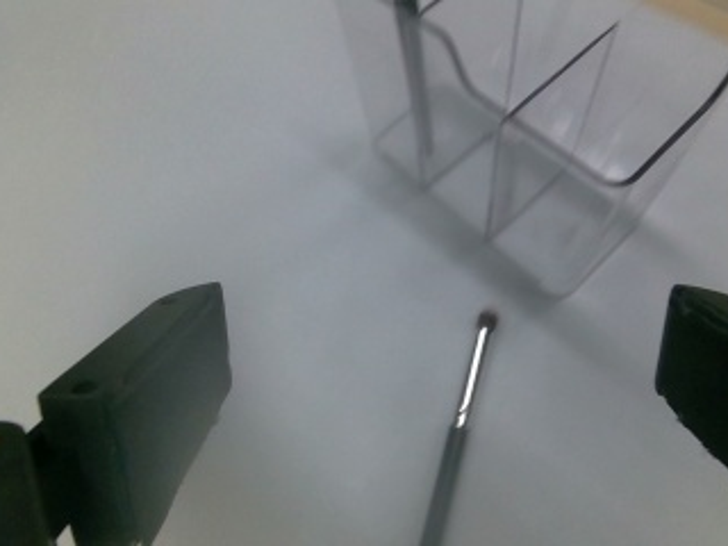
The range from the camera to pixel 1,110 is 314 mm.
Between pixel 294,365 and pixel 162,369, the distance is 144 mm.
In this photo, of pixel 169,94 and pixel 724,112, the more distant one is pixel 169,94.
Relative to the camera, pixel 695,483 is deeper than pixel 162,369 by 96 mm.
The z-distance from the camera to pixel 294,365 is 215 mm.
